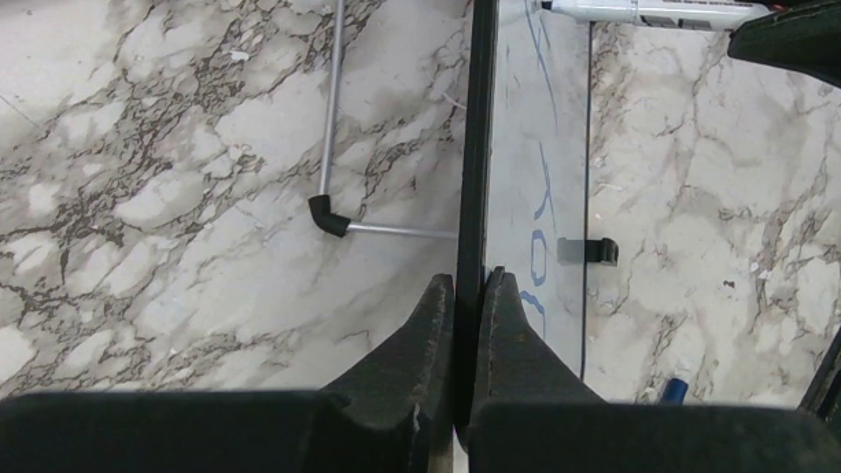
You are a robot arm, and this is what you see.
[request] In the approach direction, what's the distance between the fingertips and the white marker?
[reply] 0.105 m
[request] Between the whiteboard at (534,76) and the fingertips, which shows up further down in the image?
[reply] the fingertips
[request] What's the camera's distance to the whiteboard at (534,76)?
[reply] 0.188 m
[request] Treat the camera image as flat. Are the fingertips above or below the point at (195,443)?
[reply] above
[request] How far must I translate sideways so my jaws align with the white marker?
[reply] right by 0.072 m
